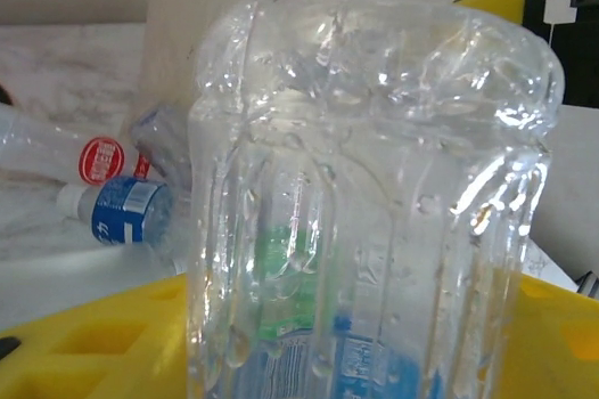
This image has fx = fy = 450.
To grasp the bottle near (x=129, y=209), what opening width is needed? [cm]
5.8 centimeters
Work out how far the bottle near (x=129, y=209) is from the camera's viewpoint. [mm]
376 millimeters
